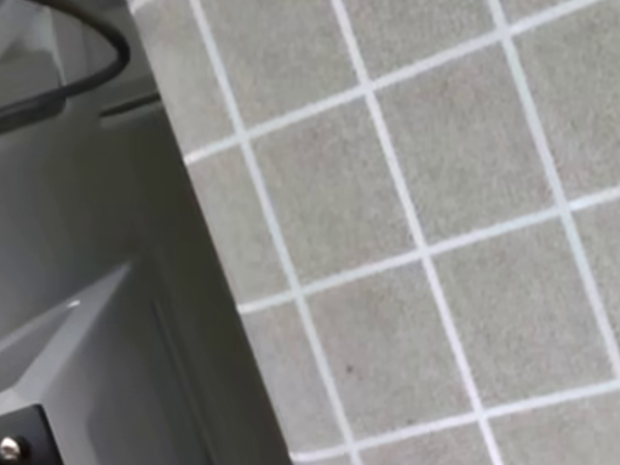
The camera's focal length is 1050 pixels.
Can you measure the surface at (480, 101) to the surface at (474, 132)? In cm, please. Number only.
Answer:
0.6
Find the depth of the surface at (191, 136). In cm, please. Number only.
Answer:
24.0
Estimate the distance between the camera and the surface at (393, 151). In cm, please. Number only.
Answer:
22.6
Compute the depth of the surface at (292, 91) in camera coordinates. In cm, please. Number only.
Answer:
23.1
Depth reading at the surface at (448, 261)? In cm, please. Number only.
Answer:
22.7
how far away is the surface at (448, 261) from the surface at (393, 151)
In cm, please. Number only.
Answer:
2.6
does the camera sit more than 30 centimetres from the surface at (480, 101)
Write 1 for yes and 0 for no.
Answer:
0
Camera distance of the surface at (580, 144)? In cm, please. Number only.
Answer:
21.4
